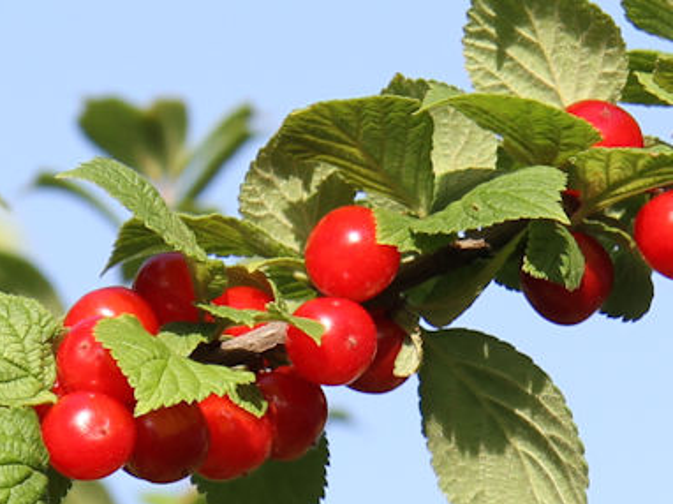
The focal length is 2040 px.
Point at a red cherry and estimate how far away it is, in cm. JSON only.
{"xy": [349, 254], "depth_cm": 26.5}
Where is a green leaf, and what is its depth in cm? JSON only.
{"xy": [502, 444], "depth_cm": 28.3}
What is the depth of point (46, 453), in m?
0.258
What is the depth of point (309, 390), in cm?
27.6
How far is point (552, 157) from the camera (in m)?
0.272
